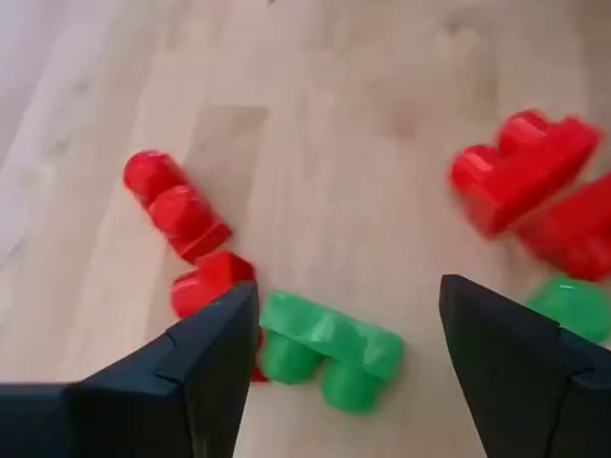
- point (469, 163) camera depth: 21 cm
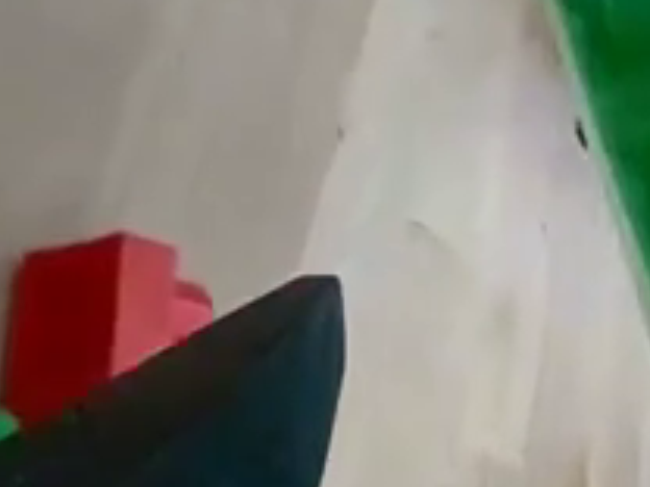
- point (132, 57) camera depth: 29 cm
